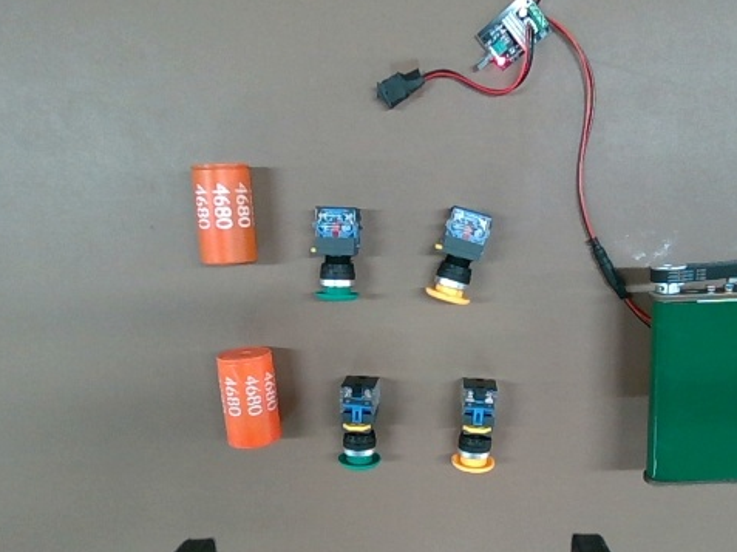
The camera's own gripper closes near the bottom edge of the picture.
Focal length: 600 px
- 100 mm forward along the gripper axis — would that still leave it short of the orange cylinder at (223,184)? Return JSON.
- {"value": true}
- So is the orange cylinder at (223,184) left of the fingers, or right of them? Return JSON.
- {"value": "left"}
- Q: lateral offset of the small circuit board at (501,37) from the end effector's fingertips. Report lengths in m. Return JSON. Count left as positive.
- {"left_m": -0.062}
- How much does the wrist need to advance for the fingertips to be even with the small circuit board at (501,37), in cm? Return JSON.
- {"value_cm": 33.6}
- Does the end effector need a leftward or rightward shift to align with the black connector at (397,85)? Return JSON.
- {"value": "left"}
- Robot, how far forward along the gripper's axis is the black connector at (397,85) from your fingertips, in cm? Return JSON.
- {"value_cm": 33.7}
